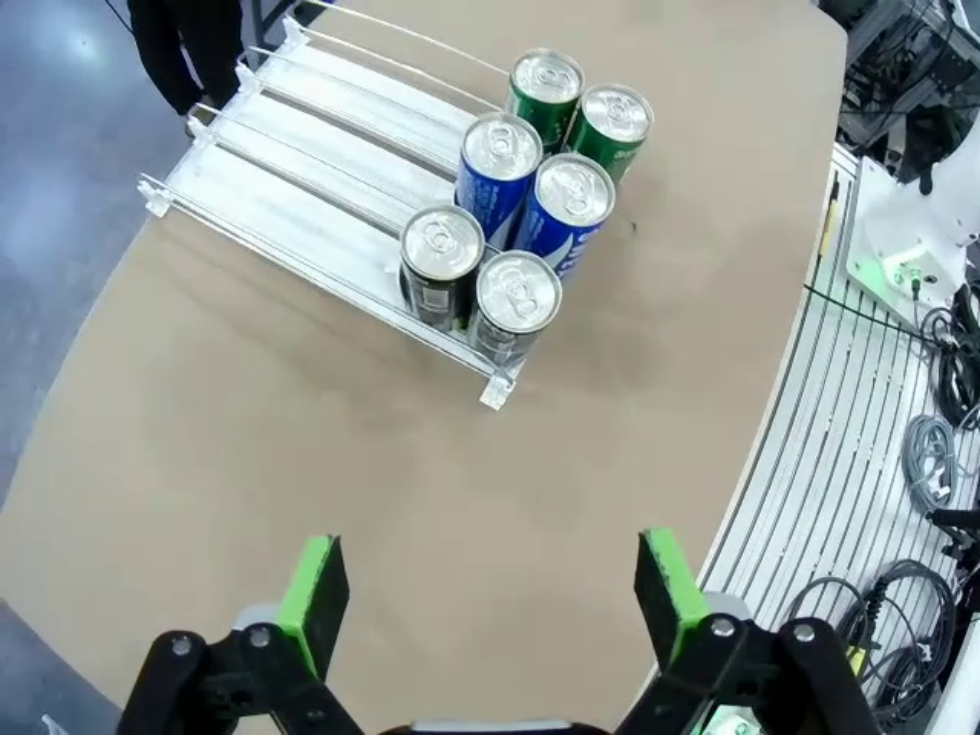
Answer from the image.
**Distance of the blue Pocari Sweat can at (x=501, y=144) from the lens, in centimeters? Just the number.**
33.2

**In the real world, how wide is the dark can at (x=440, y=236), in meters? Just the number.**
0.045

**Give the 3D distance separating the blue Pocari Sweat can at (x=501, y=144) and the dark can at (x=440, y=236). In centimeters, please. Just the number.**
7.2

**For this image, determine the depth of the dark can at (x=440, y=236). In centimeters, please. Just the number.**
33.4

